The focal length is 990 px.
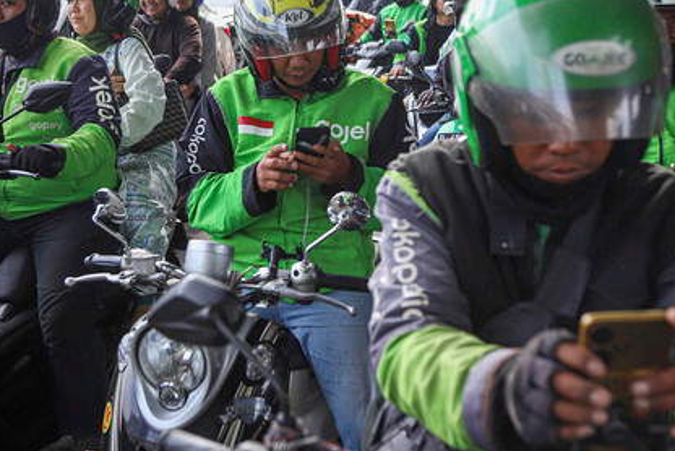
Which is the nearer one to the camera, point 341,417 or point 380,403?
point 380,403

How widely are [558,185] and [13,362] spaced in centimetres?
243

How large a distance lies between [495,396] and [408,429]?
0.44 meters

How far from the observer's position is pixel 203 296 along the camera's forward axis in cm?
153

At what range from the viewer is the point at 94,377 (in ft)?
12.0

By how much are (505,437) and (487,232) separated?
45 centimetres

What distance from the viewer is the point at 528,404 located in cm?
131

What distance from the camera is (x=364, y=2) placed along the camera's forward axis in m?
17.6

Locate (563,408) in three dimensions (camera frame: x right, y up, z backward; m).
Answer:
(0.29, -0.23, -1.26)

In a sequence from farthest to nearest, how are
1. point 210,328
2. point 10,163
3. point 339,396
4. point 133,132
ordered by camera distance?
1. point 133,132
2. point 10,163
3. point 339,396
4. point 210,328

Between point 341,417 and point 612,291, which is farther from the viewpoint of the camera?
point 341,417

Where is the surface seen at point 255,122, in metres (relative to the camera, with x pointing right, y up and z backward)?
(-0.26, 0.32, -3.10)

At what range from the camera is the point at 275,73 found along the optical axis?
3072mm

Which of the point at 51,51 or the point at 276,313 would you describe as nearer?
the point at 276,313

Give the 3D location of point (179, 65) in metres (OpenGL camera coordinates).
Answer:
(-1.20, 1.21, -7.51)

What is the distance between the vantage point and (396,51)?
20.7 ft

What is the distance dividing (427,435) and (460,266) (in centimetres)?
31

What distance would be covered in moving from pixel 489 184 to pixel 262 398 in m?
1.05

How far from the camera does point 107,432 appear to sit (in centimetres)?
261

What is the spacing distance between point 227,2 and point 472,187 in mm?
17036

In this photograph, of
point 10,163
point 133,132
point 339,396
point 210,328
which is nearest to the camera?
point 210,328

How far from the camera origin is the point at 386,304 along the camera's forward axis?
1.70 m

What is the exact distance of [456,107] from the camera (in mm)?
1899
